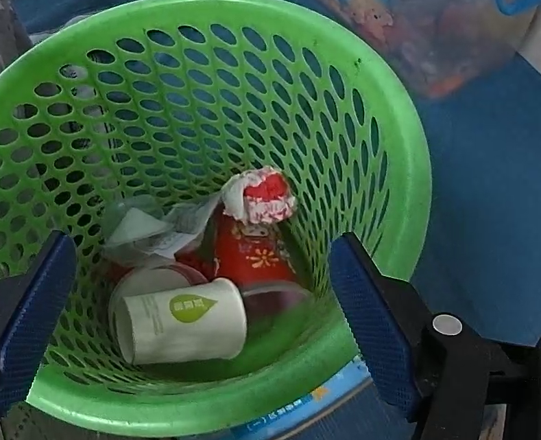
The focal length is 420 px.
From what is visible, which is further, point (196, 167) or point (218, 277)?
point (196, 167)

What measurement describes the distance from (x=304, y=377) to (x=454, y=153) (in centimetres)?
49.5

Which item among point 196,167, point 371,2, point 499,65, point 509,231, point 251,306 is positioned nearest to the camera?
point 251,306

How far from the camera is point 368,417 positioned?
0.398m

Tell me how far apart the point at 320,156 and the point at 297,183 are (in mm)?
56

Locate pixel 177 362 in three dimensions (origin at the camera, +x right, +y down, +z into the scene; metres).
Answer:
(-0.069, 0.116, 0.320)

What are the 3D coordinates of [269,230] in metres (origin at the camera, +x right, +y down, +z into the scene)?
(0.000, 0.009, 0.380)

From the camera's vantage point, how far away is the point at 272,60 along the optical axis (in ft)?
0.915

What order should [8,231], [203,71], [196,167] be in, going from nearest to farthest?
1. [8,231]
2. [203,71]
3. [196,167]

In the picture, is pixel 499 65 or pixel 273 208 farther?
pixel 499 65

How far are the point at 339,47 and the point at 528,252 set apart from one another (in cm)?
41.8

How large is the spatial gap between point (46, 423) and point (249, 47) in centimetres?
27.3

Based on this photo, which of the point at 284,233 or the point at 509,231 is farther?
the point at 509,231

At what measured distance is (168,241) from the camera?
33.3 cm

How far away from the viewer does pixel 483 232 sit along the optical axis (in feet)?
1.638

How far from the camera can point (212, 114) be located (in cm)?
34.2

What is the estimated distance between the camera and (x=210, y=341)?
11.85 inches

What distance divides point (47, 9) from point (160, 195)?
0.717 m

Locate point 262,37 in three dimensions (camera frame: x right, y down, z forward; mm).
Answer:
(-3, -122, 267)

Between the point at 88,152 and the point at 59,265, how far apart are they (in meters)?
0.246

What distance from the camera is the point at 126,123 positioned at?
324mm

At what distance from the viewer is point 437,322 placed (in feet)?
0.274

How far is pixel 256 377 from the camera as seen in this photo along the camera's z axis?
0.509 feet
